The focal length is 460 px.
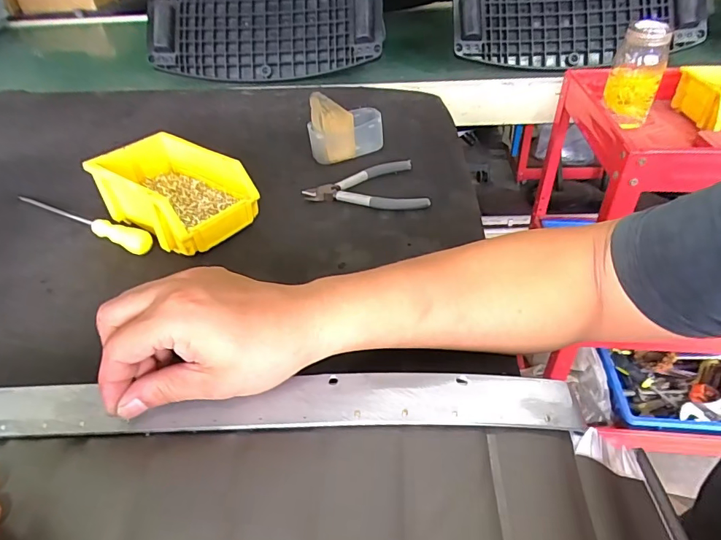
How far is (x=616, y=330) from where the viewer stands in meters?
0.35

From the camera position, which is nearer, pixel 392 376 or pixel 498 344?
pixel 392 376

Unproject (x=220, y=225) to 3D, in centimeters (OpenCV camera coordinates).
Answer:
(-14.1, -4.4, 45.9)

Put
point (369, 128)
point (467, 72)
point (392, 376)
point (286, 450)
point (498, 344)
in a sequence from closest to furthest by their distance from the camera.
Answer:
point (286, 450) < point (392, 376) < point (498, 344) < point (369, 128) < point (467, 72)

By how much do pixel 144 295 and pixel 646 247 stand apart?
1.041 feet

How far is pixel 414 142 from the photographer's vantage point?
0.65 meters

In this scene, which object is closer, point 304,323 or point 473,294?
point 304,323

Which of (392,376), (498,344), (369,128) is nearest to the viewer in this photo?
(392,376)

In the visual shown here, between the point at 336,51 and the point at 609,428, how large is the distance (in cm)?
102.9

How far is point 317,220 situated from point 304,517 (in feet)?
1.07

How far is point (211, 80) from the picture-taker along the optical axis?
101.7 cm

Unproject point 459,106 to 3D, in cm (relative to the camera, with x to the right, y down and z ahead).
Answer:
(19.9, -33.0, 91.7)

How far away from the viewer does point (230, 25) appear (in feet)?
3.31

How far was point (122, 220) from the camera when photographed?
20.36 inches

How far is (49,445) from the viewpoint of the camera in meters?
0.28

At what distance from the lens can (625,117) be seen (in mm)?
810

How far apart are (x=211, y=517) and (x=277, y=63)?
971 millimetres

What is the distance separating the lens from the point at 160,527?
0.24 m

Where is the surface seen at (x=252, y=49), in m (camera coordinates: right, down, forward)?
(-0.239, -0.486, 1.007)

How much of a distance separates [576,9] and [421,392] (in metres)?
1.03

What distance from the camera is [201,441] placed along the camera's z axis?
276 mm

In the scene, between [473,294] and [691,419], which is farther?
[691,419]

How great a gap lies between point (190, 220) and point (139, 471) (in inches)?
10.81
